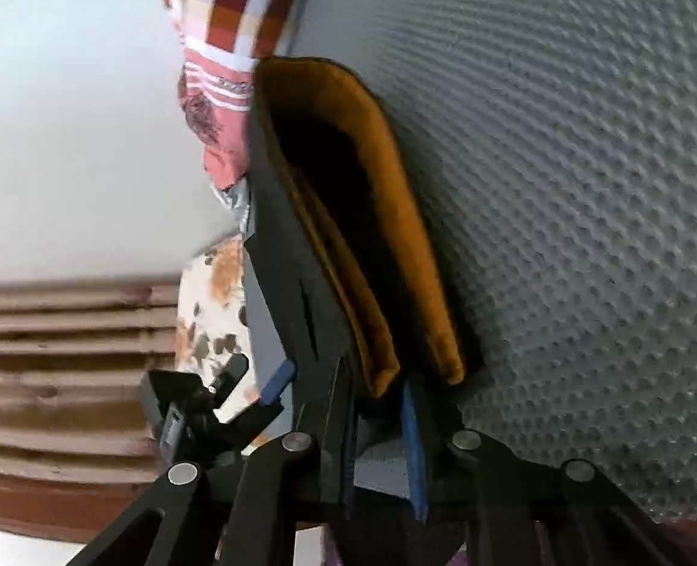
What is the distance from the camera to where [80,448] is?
0.928m

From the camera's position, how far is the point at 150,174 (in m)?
0.800

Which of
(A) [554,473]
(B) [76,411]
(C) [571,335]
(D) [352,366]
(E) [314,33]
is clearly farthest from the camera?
(B) [76,411]

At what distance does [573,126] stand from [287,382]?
338 millimetres

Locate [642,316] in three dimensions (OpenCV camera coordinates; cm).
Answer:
(6.7, 0.8, 6.6)

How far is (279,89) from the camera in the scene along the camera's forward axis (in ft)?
0.495

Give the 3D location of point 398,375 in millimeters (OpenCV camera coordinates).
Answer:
(15, 29, 111)

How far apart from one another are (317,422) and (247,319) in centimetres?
78.3

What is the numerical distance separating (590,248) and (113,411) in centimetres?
141.7

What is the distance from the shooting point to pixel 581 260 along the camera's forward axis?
0.083 metres

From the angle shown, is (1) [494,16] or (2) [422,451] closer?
(2) [422,451]

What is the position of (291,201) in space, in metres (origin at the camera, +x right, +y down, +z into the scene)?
(-0.020, -0.028, 0.124)

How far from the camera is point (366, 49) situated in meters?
0.200

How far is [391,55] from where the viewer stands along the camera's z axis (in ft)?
0.563

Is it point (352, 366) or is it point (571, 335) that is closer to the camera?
point (571, 335)

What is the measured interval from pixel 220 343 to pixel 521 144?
0.906 metres

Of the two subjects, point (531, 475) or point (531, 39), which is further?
point (531, 39)

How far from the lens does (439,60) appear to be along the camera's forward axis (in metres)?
0.133

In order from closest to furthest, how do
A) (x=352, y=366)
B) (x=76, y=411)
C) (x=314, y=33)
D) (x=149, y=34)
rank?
(x=352, y=366), (x=314, y=33), (x=149, y=34), (x=76, y=411)

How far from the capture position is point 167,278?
4.188 ft

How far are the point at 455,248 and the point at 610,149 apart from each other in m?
0.071

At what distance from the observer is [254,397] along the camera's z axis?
81.4cm

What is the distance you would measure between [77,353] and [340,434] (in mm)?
1375
